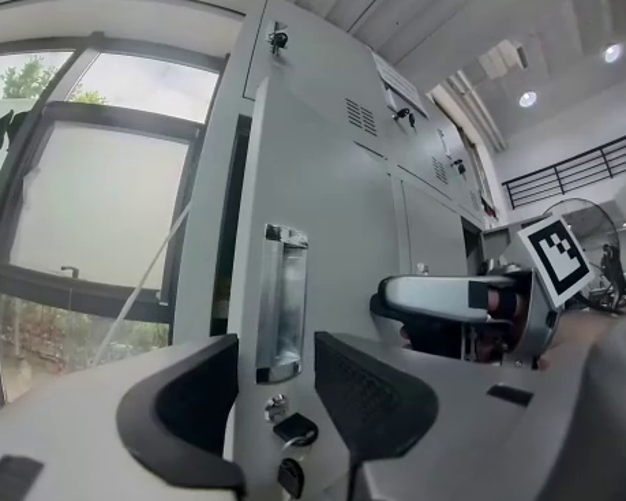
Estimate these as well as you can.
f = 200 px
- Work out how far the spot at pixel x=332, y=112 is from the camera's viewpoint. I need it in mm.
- 293mm
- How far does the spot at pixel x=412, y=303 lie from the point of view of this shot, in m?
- 0.138m
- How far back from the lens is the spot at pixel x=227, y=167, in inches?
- 7.3in
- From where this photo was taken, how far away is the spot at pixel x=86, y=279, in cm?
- 53.1cm
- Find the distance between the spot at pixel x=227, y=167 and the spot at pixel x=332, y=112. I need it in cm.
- 21.2cm
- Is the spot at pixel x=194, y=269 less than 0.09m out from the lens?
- nope
